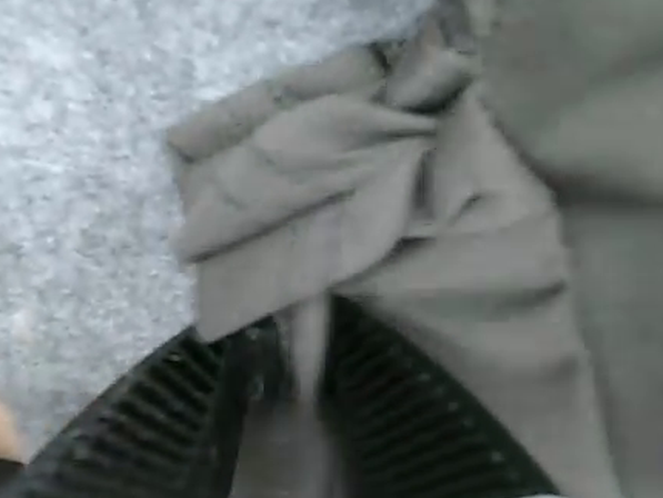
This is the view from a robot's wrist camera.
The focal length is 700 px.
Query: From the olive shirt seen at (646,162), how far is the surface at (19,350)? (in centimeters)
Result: 11.1cm
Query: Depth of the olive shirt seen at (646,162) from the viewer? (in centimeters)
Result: 10.0cm
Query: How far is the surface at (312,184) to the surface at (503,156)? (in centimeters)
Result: 2.8cm
